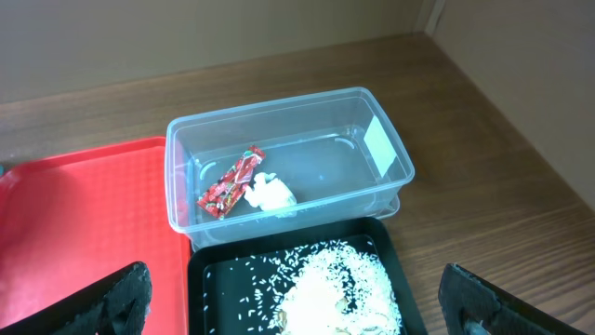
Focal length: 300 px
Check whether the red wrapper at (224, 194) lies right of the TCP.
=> Nope.
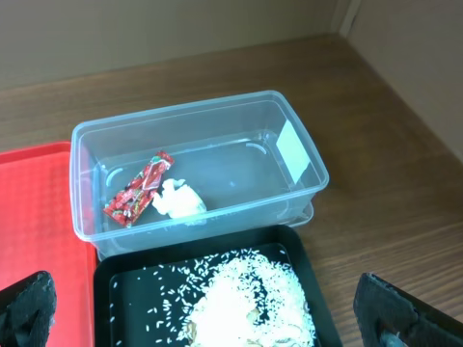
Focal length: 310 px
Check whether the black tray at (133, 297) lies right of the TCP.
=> Nope.
